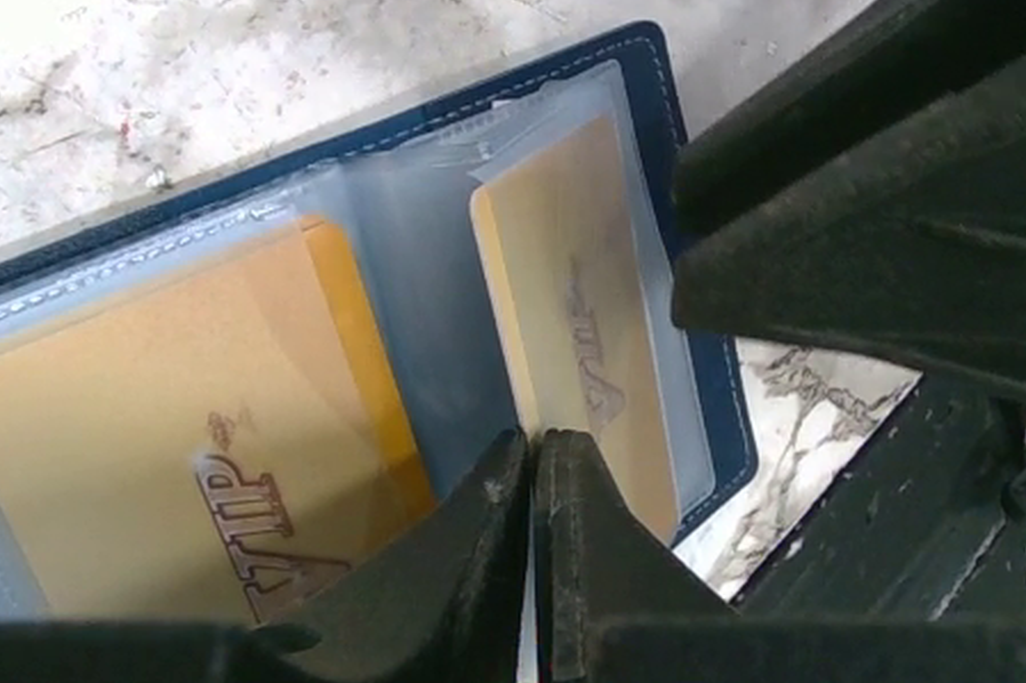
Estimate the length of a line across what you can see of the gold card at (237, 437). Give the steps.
True size ≈ 5.3 cm
Opposite edges: (13, 529), (392, 375)
Apparent size = sqrt((392 - 13)^2 + (529 - 375)^2) = 409 px
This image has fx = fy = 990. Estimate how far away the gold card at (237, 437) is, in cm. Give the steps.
Distance from the camera = focal length * true size / apparent size = 990 * 5.3 / 409 = 12.8 cm
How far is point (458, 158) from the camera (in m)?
0.15
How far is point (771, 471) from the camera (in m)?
0.23
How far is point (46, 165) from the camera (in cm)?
12.7
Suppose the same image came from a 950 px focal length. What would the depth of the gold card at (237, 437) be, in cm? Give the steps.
Distance from the camera = focal length * true size / apparent size = 950 * 5.3 / 409 = 12.3 cm
